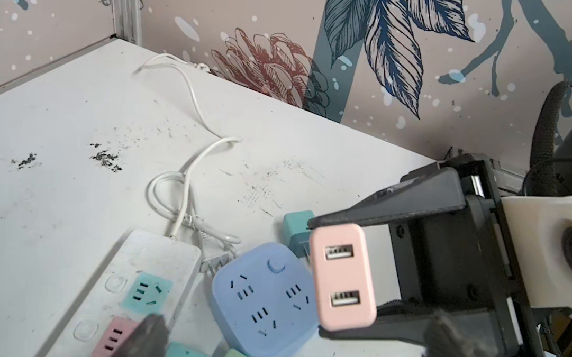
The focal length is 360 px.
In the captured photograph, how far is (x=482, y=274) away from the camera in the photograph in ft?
0.599

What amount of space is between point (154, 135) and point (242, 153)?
135 mm

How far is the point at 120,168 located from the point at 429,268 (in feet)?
1.359

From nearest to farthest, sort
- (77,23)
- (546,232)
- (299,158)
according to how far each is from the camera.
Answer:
(546,232) → (299,158) → (77,23)

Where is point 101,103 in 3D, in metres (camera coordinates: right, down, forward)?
(-0.298, -0.116, 0.573)

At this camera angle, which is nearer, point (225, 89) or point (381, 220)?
point (381, 220)

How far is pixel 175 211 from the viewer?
0.454 m

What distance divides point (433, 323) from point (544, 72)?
0.617m

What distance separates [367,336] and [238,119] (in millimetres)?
484

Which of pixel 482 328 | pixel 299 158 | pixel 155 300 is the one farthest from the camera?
pixel 299 158

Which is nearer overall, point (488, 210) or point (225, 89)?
point (488, 210)

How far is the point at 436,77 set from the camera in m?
0.604

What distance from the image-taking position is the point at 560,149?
223mm

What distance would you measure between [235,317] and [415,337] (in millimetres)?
216

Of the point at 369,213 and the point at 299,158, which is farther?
the point at 299,158

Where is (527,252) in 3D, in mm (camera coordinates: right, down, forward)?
(119, 33, 180)

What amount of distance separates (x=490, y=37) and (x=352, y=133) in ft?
0.874

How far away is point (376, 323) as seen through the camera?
17.3 cm

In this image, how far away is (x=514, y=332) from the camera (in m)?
0.177

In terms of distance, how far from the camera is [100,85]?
0.605m

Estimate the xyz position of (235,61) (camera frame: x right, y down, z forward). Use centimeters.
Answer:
(-10.6, -23.4, 73.2)

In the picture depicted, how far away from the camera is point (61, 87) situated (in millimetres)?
582

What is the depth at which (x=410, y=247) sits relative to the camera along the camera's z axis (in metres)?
0.224
